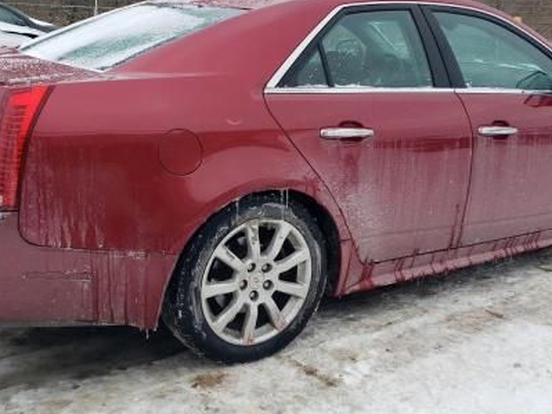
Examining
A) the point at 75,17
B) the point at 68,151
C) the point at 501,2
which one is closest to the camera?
the point at 68,151

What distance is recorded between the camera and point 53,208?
2377 millimetres

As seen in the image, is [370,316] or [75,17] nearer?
[370,316]

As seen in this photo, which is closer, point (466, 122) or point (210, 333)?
point (210, 333)

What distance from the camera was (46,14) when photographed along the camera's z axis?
63.1 ft

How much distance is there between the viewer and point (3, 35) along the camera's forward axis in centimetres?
1110

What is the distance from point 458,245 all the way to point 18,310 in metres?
2.01

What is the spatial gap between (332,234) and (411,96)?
72cm

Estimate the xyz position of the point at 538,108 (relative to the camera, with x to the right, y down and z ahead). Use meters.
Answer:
(1.33, -0.50, 3.65)

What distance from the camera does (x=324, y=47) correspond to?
3012mm

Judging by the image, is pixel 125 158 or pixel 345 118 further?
pixel 345 118

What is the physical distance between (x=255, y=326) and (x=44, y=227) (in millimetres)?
929

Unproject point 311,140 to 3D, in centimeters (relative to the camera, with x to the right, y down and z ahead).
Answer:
(14, -26, 284)

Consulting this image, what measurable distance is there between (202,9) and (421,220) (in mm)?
1351

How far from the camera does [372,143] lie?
9.85ft

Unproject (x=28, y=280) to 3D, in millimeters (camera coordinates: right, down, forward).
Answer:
(-812, 240, 2405)

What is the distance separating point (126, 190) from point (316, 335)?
3.76 ft

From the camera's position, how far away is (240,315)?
2.88 meters

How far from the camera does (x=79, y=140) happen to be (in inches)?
93.4

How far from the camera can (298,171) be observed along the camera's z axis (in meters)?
2.79

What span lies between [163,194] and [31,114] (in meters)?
0.50

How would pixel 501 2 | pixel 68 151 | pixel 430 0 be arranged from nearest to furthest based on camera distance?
pixel 68 151, pixel 430 0, pixel 501 2

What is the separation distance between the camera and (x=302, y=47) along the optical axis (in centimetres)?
294
